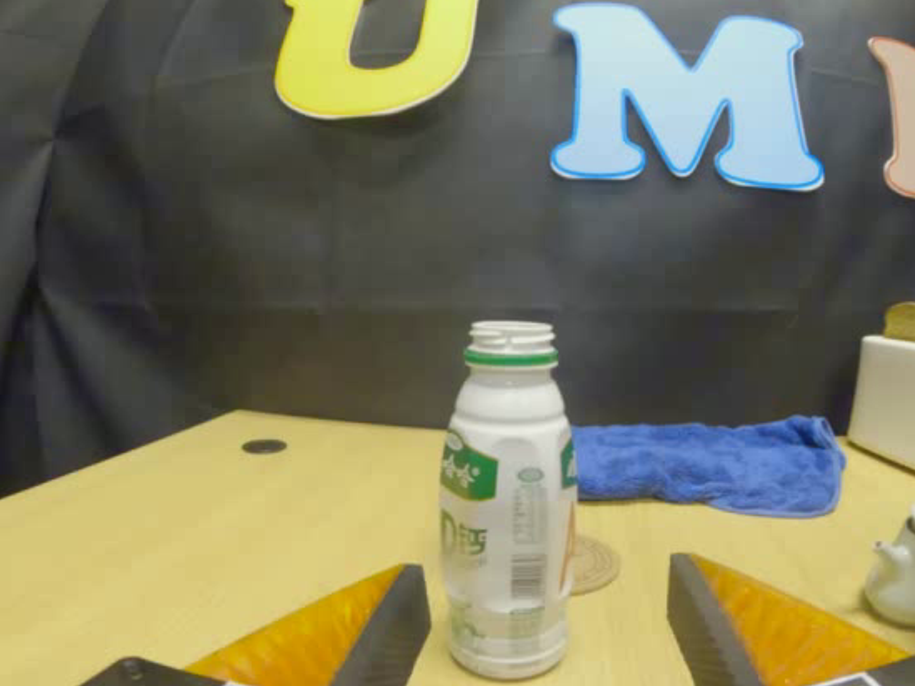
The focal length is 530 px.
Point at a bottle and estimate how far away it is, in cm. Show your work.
Location: (505, 438)
Edges: (440, 500), (575, 500)
Apparent size = 575 - 440 = 135 px
Physical size: about 5.9 cm
Distance from the camera = focal length * physical size / apparent size = 530 * 5.9 / 135 = 23.2 cm
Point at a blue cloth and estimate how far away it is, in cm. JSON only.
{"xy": [765, 467], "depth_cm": 51.2}
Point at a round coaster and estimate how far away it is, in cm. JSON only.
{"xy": [594, 563], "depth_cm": 36.1}
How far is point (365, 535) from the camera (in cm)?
39.9
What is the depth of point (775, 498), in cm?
45.5
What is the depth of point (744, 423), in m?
0.68
